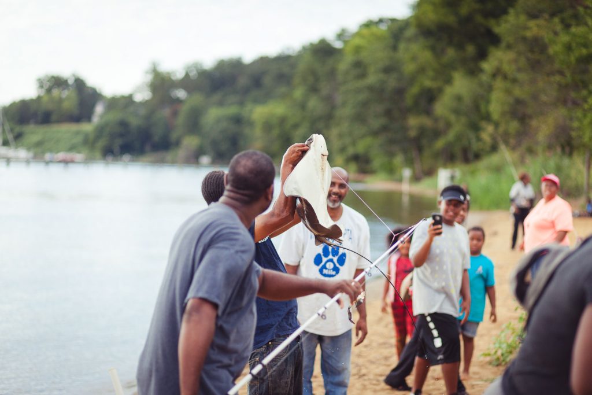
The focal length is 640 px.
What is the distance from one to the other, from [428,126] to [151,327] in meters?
60.2

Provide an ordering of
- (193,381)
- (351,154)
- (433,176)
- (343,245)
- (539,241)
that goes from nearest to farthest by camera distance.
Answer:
(193,381) < (343,245) < (539,241) < (433,176) < (351,154)

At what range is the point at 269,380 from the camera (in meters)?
3.79

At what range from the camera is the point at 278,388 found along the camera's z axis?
3797 mm

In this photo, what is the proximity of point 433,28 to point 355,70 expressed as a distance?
1891 cm

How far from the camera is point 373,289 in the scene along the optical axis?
46.8 ft

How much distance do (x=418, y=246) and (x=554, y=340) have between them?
3.23 metres

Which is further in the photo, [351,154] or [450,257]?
[351,154]

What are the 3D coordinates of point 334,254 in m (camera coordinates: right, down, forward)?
(0.30, 0.45, 4.96)

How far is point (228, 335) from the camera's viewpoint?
2.70 meters

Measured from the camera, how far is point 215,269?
8.36 feet

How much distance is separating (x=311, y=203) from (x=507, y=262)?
1306cm

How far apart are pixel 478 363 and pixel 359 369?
1391mm

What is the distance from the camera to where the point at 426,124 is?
200 ft

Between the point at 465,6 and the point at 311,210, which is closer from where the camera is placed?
the point at 311,210

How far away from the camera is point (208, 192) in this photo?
3.84m

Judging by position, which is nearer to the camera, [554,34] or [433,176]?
[554,34]

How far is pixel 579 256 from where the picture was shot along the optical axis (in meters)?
2.07

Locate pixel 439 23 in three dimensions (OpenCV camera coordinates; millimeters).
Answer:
(12150, -14717, 53938)

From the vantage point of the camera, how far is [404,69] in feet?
212

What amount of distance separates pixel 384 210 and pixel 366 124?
33.4 metres

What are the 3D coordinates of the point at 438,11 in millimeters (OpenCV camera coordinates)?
(11940, -15598, 53438)

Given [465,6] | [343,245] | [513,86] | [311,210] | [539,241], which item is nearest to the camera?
[311,210]
